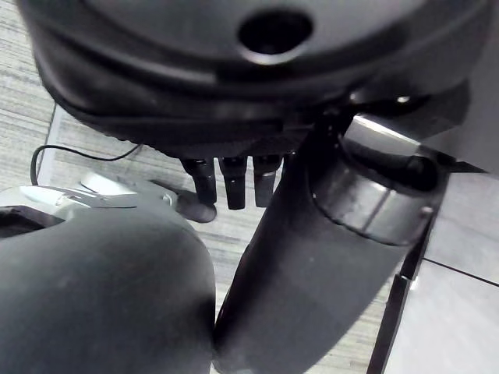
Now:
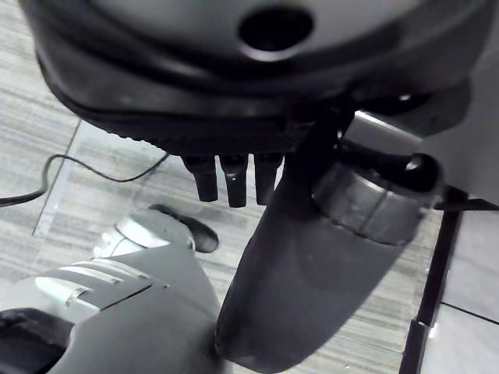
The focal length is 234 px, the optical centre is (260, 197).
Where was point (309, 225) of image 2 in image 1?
on the gripper
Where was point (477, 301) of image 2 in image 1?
[456, 257]
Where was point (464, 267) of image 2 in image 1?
[446, 226]
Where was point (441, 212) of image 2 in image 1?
hidden
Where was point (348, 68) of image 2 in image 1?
on the gripper
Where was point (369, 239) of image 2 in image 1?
on the gripper
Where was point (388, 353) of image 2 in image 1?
[374, 303]
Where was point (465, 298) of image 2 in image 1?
[445, 254]
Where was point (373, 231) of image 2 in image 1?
on the gripper
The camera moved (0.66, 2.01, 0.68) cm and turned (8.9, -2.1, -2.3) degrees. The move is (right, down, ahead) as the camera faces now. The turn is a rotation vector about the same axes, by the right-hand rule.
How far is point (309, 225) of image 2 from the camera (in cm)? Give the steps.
In image 1: it moves with the camera, so can't triangulate
Estimated depth ≈ 7.0 cm
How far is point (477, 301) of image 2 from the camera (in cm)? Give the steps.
In image 1: (456, 257)
Lens distortion: small
With the camera's turn undone = (456, 257) rotated by (-8.9, 2.1, 2.3) degrees = (480, 309)
Disparity in y = 309 - 301 = 8 px, too small to triangulate
Estimated depth ≈ 56.5 cm
